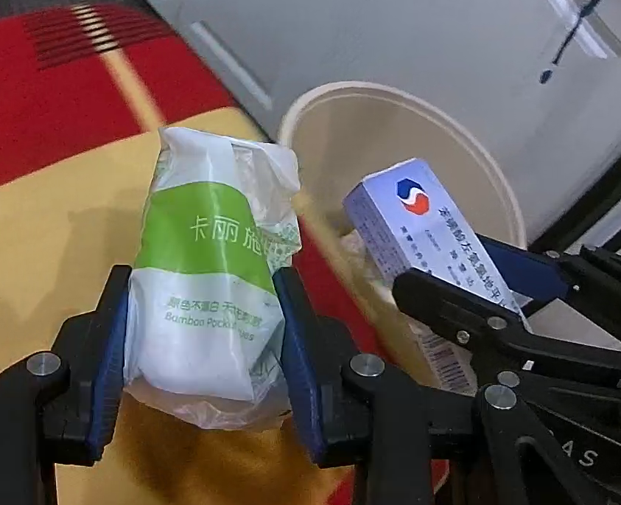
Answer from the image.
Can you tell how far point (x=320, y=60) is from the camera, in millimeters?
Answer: Maybe 720 millimeters.
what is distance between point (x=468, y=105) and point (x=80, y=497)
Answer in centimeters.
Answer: About 59.4 centimeters.
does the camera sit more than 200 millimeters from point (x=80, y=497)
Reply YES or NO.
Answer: NO
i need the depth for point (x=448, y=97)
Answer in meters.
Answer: Somewhere near 0.582 meters.
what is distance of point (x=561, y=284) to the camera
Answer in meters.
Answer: I'd estimate 0.177 meters.
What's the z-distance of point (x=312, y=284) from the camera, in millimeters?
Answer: Roughly 222 millimeters.
